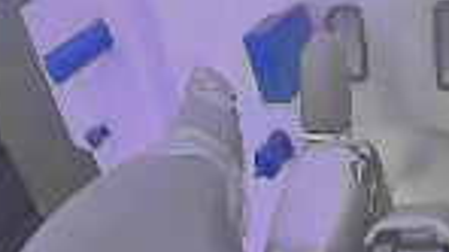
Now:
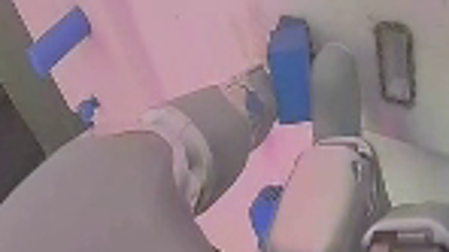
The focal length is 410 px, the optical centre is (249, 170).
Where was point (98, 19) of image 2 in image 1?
[121, 31]
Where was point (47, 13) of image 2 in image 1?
[63, 29]
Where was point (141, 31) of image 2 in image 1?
[166, 46]
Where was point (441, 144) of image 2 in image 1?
out of view
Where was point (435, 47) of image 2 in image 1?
out of view
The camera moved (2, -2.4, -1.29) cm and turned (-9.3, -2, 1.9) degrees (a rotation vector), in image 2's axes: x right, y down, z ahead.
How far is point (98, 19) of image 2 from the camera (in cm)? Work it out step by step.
In image 1: (121, 31)
Lens distortion: too large to triangulate
Depth by eye ~ 21.6 cm
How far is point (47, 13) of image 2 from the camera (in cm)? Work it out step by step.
In image 1: (63, 29)
Lens distortion: too large to triangulate
Depth by eye ~ 26.4 cm
